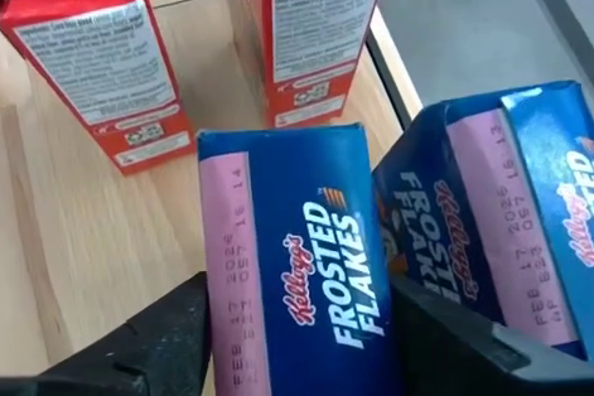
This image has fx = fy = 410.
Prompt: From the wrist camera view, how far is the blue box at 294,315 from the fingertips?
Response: Close to 0.025 m.

